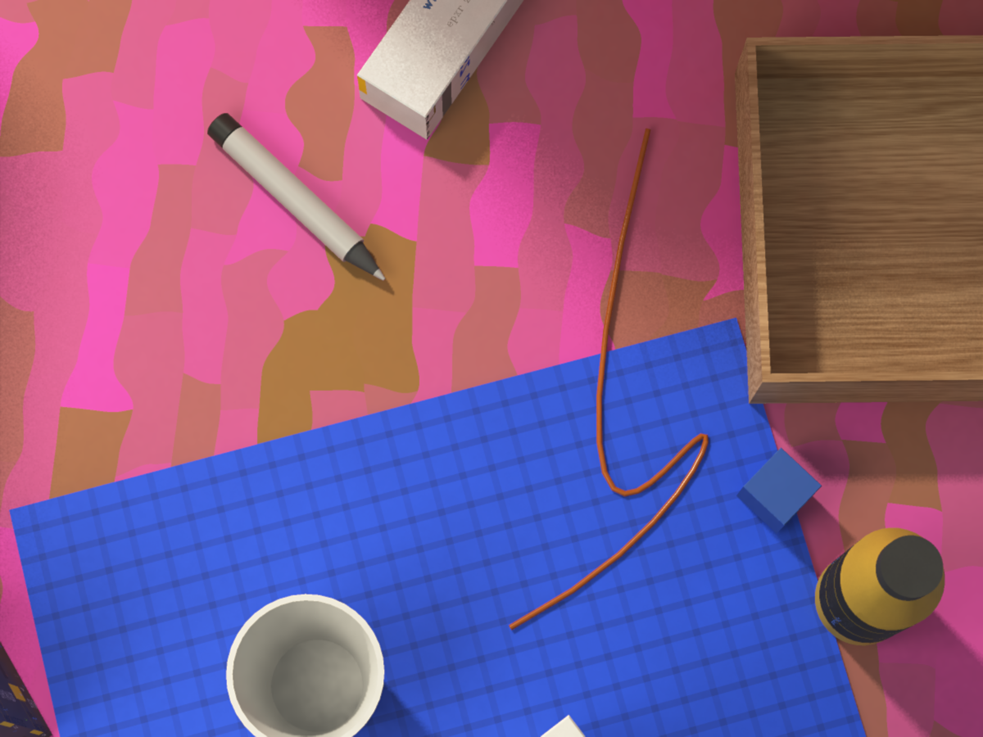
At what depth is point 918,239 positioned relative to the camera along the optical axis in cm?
116.0

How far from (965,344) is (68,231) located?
503mm

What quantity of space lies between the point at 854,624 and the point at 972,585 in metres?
0.10

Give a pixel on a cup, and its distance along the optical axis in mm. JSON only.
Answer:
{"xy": [305, 669], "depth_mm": 1101}

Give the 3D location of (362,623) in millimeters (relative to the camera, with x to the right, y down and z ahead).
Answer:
(-64, 126, 1028)

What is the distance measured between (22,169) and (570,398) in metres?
0.34

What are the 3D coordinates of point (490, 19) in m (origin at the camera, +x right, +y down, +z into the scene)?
(-0.001, -0.194, 1.152)

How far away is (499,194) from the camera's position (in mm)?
1169

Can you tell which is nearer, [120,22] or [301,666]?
[301,666]

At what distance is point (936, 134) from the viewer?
1.17 metres

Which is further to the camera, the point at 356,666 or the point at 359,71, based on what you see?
the point at 359,71

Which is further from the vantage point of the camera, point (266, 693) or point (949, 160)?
point (949, 160)

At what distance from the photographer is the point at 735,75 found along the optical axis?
3.879 feet

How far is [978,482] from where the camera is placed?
1.13 m

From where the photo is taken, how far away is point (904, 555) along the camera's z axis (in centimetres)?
98.9

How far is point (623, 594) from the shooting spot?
3.662ft

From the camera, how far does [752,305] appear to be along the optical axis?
1122mm

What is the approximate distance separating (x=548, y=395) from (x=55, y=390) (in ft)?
0.89
